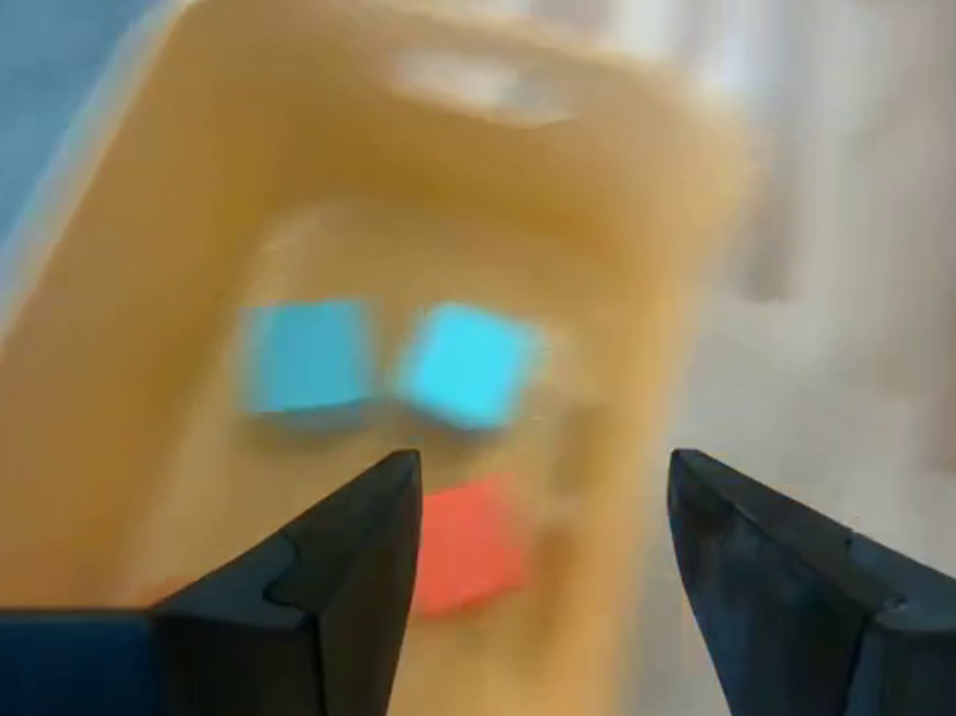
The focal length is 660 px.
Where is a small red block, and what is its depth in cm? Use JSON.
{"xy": [466, 545], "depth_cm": 16.5}
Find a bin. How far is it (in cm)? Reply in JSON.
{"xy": [690, 243], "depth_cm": 17.1}
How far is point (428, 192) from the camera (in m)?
0.218
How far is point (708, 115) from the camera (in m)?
0.157
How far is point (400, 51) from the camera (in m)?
0.175
